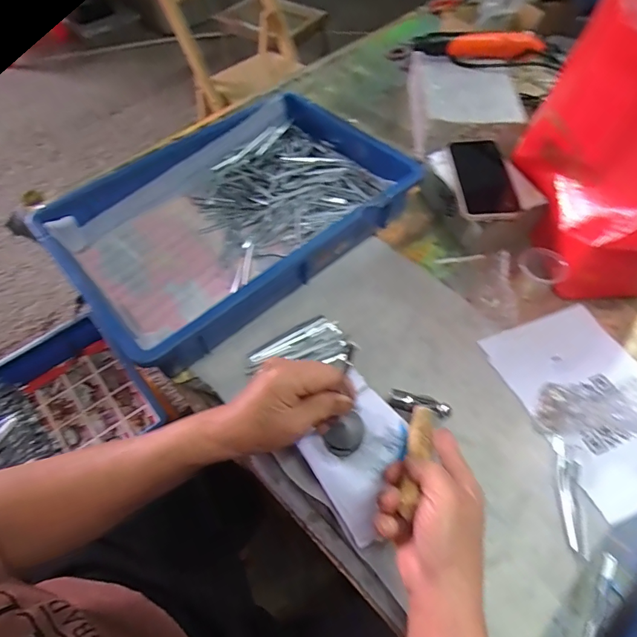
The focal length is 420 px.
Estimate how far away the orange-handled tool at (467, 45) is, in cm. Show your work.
Edges: (390, 50), (548, 49)
Physical span across the view ≈ 25.3 cm
Span in pixels = sqrt((548 - 390)^2 + (50 - 49)^2) = 158 px
Depth = focal length * physical span / span in pixels = 420 * 25.3 / 158 = 67.3 cm
